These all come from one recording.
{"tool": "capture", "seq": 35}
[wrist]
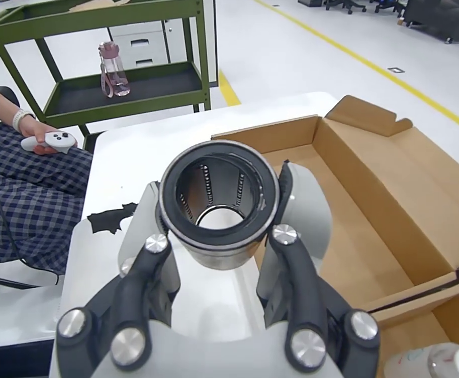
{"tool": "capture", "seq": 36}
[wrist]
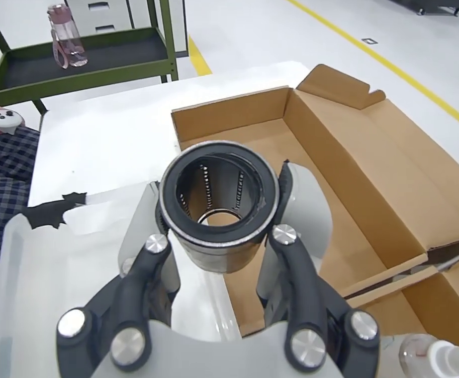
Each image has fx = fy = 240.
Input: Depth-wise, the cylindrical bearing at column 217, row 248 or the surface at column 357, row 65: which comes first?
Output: The cylindrical bearing at column 217, row 248.
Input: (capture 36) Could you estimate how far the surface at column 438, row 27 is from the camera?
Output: Roughly 254.9 cm.
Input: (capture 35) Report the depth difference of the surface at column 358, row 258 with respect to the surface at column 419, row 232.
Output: Roughly 4.6 cm.
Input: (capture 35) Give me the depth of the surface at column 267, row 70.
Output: Roughly 218.8 cm.
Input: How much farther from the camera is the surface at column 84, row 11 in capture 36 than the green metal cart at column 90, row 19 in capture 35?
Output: 76.5 cm.
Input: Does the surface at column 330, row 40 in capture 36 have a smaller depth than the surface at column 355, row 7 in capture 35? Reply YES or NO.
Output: YES.
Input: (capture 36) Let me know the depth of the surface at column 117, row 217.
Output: Roughly 28.8 cm.
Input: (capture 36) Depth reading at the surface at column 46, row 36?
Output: Roughly 200.8 cm.
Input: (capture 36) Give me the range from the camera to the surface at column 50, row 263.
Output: Roughly 30.0 cm.
